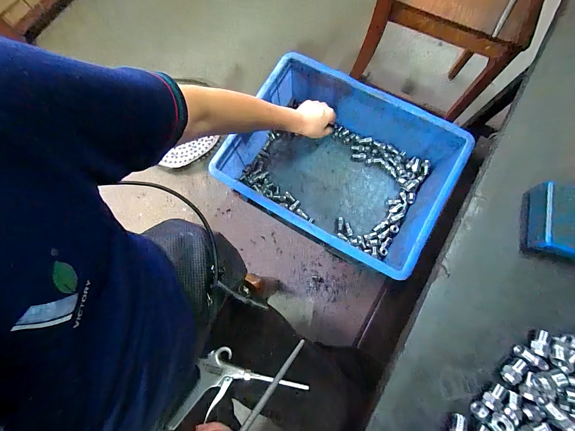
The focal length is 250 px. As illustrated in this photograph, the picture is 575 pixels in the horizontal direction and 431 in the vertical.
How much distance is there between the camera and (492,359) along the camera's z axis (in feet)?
0.963

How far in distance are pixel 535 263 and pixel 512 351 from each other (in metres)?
0.116

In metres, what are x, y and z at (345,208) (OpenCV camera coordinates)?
(0.132, -0.015, 0.563)

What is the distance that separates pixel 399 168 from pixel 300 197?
0.767 feet

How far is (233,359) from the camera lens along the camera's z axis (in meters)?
0.375

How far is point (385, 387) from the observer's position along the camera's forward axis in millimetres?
298

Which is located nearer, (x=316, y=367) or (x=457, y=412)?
(x=457, y=412)

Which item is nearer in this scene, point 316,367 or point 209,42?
point 316,367

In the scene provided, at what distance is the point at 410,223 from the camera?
0.531 metres

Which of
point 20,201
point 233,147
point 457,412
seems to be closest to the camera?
point 20,201

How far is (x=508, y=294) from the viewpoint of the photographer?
1.040 ft

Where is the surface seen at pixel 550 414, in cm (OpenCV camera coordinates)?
(27.7, 21.0, 26.3)

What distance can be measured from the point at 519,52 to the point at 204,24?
1.550m

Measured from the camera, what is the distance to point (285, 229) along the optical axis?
930 mm

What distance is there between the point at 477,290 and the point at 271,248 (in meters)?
0.664

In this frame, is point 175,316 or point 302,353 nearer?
point 175,316

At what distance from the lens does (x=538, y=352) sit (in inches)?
11.22

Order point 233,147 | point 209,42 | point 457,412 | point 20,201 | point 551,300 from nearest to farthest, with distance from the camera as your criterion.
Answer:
point 20,201, point 457,412, point 551,300, point 233,147, point 209,42

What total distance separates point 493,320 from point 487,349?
3.6 centimetres

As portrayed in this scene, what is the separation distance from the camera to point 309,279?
34.95 inches

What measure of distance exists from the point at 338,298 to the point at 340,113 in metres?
0.604

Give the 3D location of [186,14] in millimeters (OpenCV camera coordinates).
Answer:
(-596, -1188, 1471)

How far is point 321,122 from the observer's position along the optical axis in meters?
0.516
